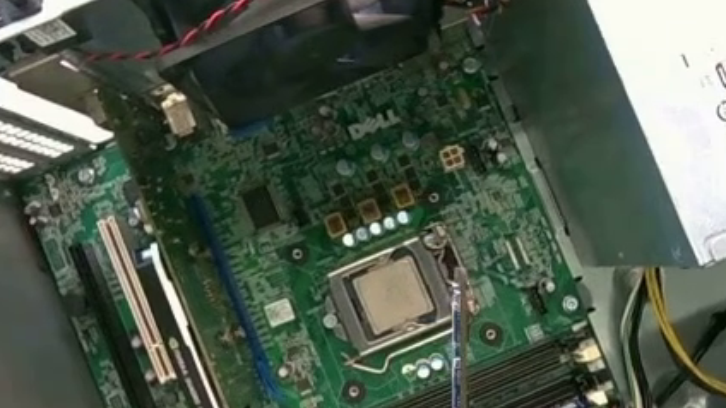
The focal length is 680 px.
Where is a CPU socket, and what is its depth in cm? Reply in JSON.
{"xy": [391, 295], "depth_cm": 33.9}
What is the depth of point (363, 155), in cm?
34.6
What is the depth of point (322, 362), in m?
0.343
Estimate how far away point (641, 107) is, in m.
0.206
